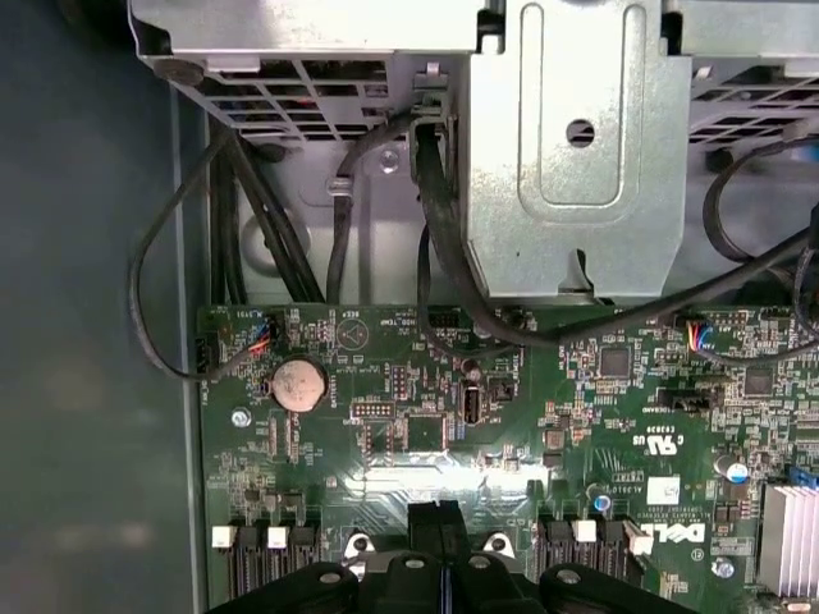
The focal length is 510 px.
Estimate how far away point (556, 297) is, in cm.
11.5
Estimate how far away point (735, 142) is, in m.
0.191
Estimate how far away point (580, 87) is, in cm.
10.8
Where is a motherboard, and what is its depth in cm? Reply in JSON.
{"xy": [348, 422], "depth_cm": 20.0}
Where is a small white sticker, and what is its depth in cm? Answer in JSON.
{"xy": [663, 489], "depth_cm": 20.3}
